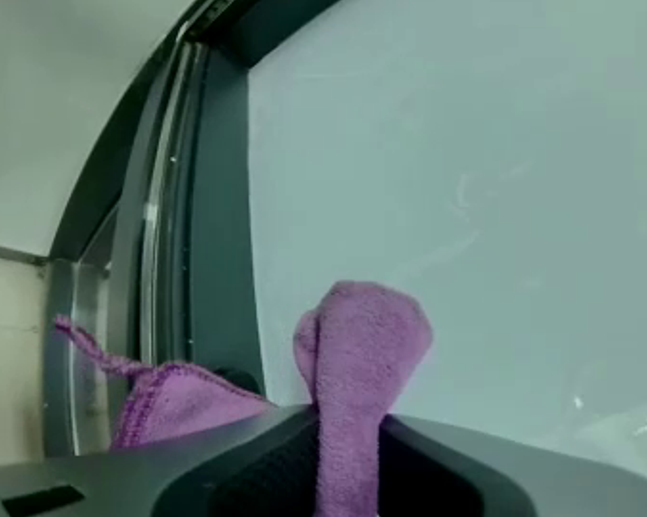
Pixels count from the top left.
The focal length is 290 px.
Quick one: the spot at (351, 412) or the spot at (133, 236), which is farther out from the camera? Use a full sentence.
Given the spot at (133, 236) and the spot at (351, 412), the farther one from the lens is the spot at (133, 236).
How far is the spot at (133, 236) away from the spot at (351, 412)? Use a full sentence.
The straight-line distance between the spot at (133, 236) and the spot at (351, 412) is 176 millimetres.
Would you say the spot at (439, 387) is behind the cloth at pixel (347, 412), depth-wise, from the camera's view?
Yes.
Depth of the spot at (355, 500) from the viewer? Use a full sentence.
As far as I can tell, the spot at (355, 500) is 86 millimetres from the camera.
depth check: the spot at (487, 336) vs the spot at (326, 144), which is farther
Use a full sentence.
Of the two, the spot at (487, 336) and the spot at (326, 144), the farther is the spot at (326, 144).
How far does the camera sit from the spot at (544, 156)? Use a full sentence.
The distance between the camera and the spot at (544, 156) comes out to 113 millimetres.
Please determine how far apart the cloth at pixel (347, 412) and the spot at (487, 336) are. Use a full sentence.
From the cloth at pixel (347, 412) to the spot at (487, 336) it is 71 millimetres.
